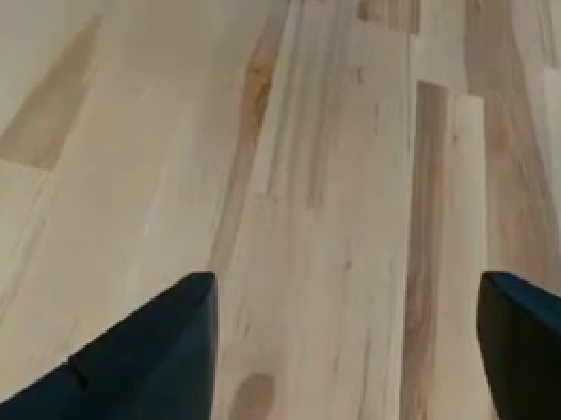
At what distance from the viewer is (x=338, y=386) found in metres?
0.306

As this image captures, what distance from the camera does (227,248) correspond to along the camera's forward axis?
330 millimetres

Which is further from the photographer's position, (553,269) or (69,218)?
(553,269)

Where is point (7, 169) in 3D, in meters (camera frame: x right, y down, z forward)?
(-0.128, -0.019, 0.326)

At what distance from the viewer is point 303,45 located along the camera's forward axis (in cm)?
41.4

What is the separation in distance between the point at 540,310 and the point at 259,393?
0.728ft

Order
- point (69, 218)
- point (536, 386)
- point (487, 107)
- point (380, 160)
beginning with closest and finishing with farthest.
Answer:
1. point (536, 386)
2. point (69, 218)
3. point (380, 160)
4. point (487, 107)

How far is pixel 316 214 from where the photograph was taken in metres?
0.352

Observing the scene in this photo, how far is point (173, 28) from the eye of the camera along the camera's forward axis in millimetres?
397

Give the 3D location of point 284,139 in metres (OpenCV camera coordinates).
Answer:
(0.002, -0.038, 0.372)

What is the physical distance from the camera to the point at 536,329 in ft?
0.280

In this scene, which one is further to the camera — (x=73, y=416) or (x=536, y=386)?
(x=536, y=386)

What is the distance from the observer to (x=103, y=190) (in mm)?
331

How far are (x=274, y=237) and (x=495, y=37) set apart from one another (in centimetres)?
23.1

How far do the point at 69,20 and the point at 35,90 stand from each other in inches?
2.16

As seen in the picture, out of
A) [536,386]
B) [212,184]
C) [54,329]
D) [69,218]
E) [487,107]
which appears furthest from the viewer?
[487,107]

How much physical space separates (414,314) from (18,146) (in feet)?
0.681

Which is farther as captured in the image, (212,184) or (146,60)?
(146,60)

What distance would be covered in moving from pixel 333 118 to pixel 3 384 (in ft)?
0.708

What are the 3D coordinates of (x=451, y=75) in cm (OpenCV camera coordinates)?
(10.7, -8.4, 42.9)

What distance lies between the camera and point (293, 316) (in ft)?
1.045

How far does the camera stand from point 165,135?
0.356m

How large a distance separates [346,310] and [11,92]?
7.84 inches
